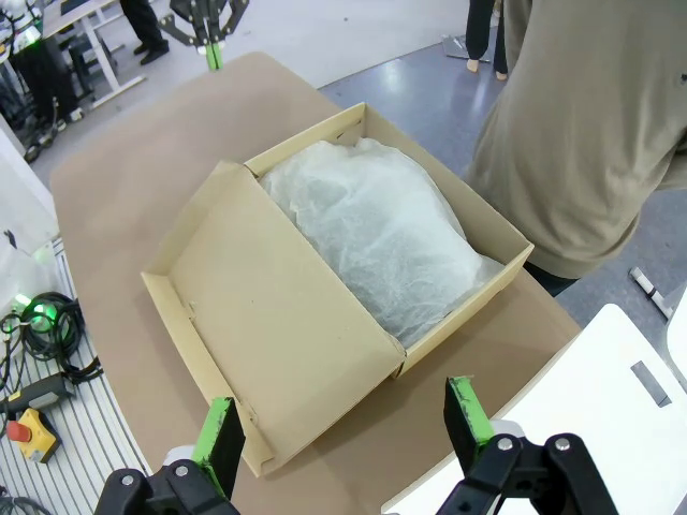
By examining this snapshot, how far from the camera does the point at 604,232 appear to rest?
49.2cm

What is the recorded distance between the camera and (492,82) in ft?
7.373

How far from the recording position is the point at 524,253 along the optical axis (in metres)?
0.421

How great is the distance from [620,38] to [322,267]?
0.435m

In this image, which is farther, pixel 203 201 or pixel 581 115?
pixel 203 201

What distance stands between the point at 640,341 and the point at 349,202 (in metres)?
0.389

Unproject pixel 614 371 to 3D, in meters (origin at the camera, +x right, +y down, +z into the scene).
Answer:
(0.321, 0.126, 0.370)

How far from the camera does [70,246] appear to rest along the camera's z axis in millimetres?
589

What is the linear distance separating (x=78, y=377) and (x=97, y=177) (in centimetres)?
40.1

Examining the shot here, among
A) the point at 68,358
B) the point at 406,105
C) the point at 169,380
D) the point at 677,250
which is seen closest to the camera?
the point at 169,380

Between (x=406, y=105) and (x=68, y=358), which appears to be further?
(x=406, y=105)

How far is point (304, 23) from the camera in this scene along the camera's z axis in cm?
266.1

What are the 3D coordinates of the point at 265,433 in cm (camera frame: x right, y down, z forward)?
(-9.4, 20.1, 43.0)

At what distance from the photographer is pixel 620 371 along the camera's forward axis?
1.207 feet

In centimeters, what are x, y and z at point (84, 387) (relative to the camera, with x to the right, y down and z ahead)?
(-49.1, 23.0, 59.1)

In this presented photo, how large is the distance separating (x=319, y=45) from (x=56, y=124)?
2057 mm

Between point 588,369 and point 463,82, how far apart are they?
233.7 centimetres

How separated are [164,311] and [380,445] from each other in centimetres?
33.0

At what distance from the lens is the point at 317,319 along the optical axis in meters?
0.411

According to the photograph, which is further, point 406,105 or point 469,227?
point 406,105

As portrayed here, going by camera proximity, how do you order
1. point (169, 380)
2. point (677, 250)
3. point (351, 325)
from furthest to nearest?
point (677, 250) → point (169, 380) → point (351, 325)

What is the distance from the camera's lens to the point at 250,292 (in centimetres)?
45.8

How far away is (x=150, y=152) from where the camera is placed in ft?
2.276
